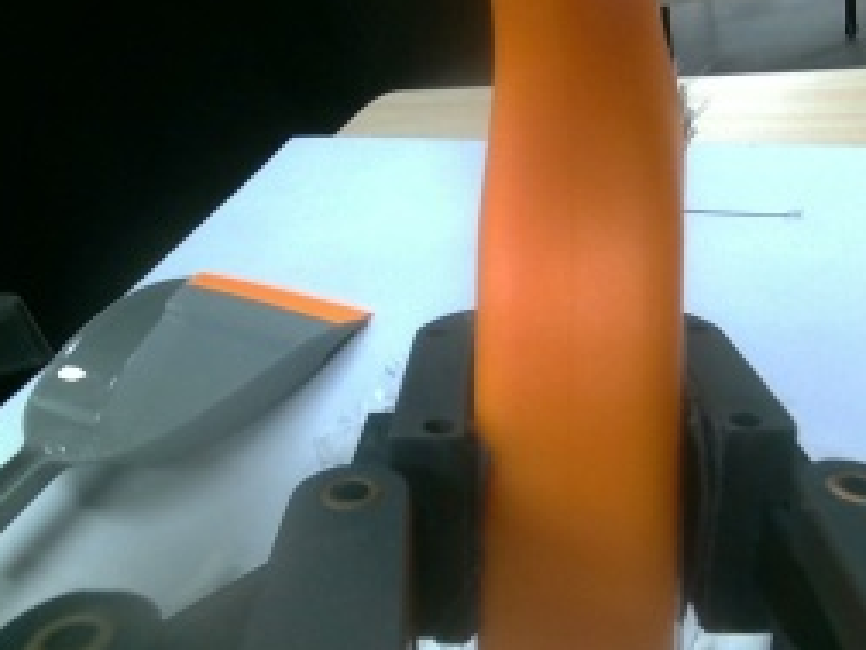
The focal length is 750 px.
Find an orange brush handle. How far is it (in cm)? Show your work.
Position in the image: (575, 386)
Edge pixels: (479, 326), (678, 326)
Size in the image = 678 - 479 = 199 px
True size ~ 2.2 cm
Distance from the camera = focal length * true size / size in the image = 750 * 2.2 / 199 = 8.3 cm
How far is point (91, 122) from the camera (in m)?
0.99
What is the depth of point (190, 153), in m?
1.10
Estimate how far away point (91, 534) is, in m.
0.36
